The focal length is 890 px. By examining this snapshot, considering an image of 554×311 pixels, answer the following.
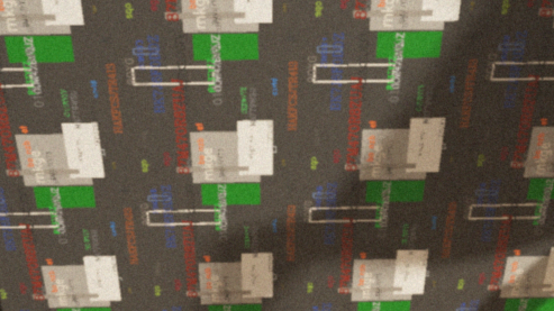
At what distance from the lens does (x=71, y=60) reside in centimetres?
25.0

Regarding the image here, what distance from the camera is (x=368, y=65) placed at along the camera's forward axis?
0.833ft

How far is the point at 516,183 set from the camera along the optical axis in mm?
279

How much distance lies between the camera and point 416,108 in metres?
0.26

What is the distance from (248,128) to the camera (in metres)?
0.27

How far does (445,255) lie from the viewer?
0.29 meters

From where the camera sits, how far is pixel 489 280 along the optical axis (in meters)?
0.30

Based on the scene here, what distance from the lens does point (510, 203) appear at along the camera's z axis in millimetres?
284

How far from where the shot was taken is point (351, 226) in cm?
28.7
